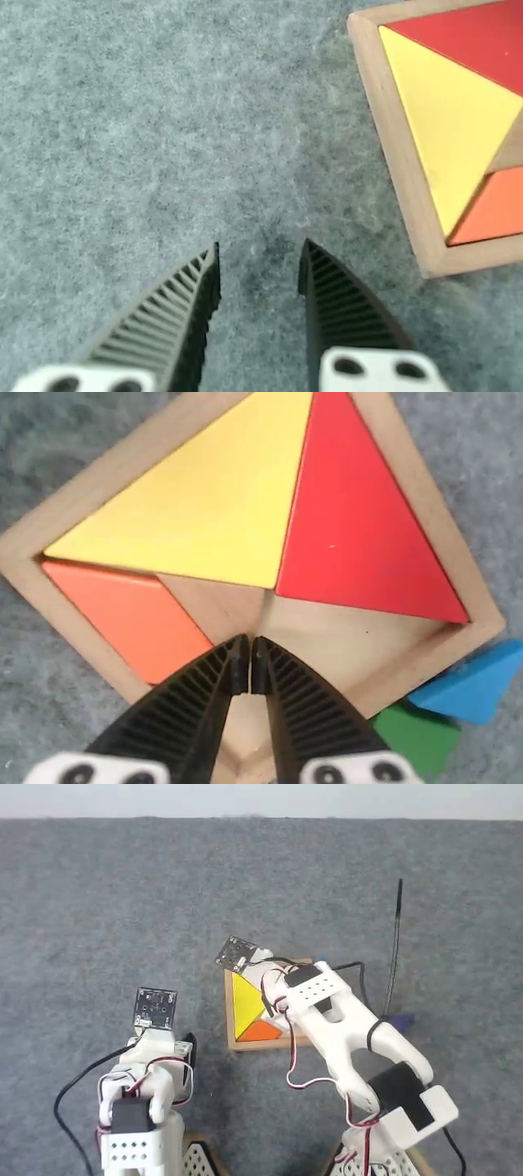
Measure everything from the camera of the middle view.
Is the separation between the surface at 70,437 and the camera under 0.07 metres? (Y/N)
N
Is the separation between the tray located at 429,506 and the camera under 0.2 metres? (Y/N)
Y
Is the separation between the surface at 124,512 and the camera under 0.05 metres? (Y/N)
N
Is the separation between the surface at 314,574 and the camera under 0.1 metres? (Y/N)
N
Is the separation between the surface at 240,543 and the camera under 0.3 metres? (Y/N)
Y
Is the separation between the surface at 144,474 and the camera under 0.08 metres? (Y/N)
N
